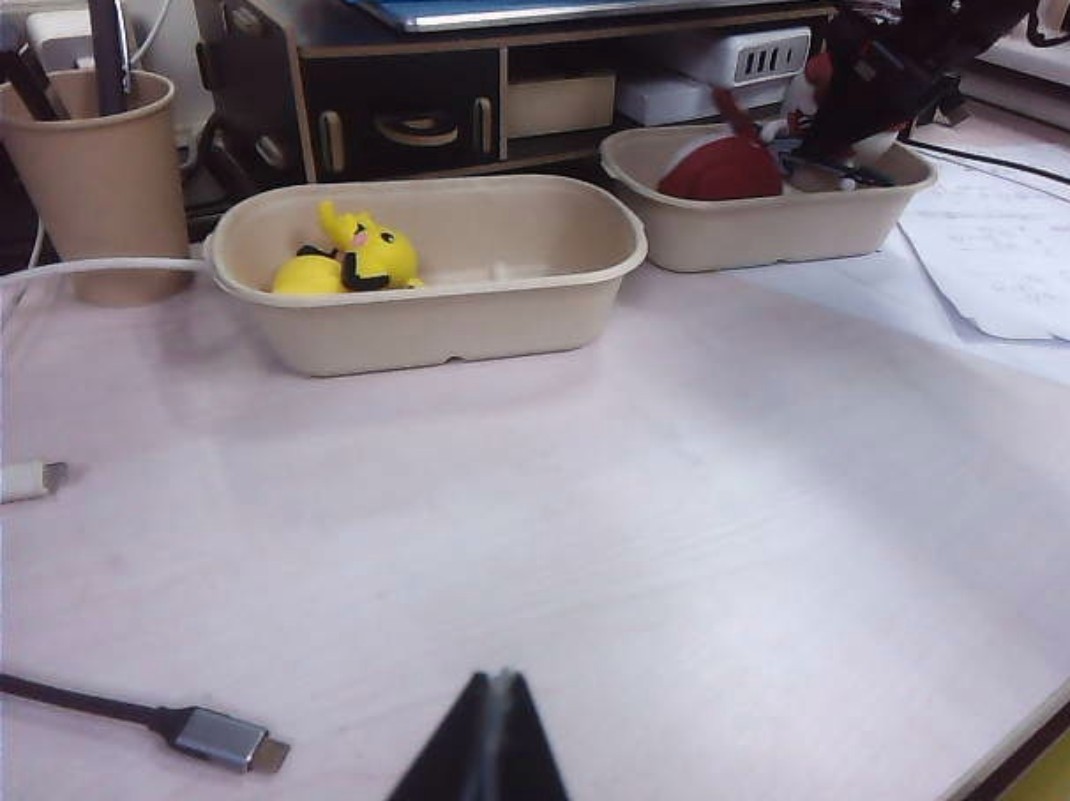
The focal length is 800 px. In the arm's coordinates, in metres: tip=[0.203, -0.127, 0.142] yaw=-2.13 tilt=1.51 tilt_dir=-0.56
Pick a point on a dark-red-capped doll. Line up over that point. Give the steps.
Dark-red-capped doll: pixel (717, 170)
Spot straight below the gripper: below the image
Gap right in the image ≈ 0.079 m
Gap up in the image ≈ 0.343 m
Image right, in the arm's axes = (cos(yaw), sin(yaw)) = (cos(-2.13), sin(-2.13)) = (-0.531, -0.848)
Image up, in the arm's axes = (-sin(yaw), cos(yaw)) = (0.848, -0.531)
Move = gap right * image right + gap up * image up = 0.079 * (-0.531, -0.848) + 0.343 * (0.848, -0.531) = (0.249, -0.249) m
New position = tip + move = (0.203, -0.127) + (0.249, -0.249) = (0.452, -0.376) m
Length of the move = sqrt(0.249^2 + (-0.249)^2) = 0.352 m
Lined up already (within 0.02 m)? 0.352 >= 0.02, so no
